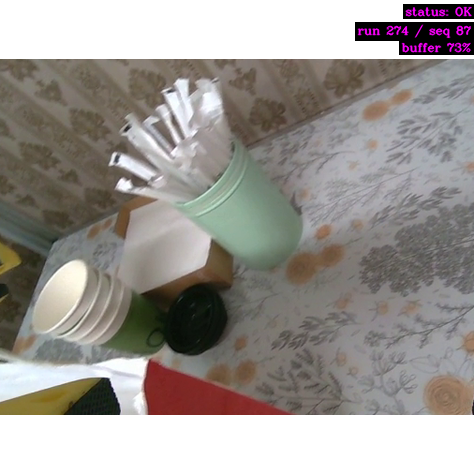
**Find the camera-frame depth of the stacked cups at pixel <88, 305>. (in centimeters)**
39.5 cm.

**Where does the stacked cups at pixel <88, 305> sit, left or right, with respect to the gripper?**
Left.

